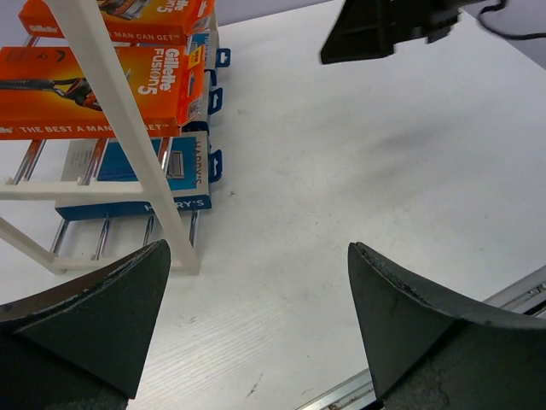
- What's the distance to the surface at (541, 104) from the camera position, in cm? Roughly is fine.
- I'd estimate 62 cm.
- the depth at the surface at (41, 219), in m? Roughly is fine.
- Depth: 0.46 m.
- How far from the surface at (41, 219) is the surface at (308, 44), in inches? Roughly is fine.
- Just about 23 in.
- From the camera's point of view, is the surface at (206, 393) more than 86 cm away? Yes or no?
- No
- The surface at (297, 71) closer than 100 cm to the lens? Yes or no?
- Yes
